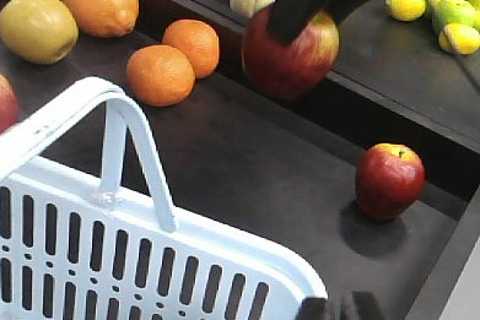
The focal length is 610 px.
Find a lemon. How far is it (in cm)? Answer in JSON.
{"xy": [37, 26], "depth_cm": 70.4}
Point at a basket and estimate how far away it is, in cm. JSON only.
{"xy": [102, 289], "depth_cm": 44.1}
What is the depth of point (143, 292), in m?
0.433
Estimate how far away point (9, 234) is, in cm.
44.7
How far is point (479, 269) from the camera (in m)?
1.878
